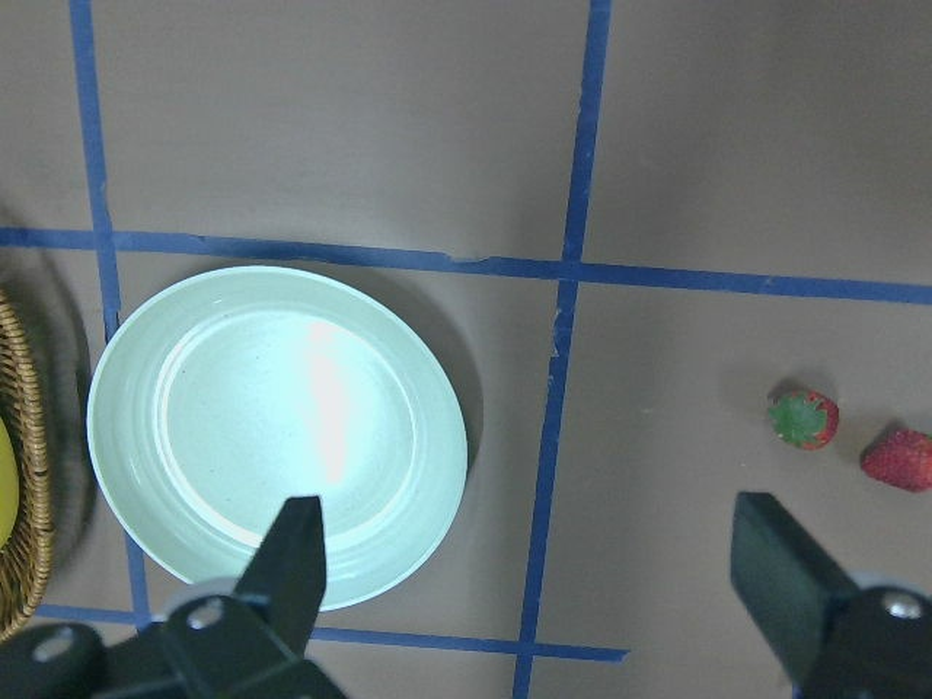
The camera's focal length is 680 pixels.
Looking at this photo directly, which side of the picture is the plate at [257, 386] on, left or right? Return JSON. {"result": "left"}
Gust hitting the plate at [257, 386] on its centre-facing side: would it move left or right in the photo? Return JSON. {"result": "left"}
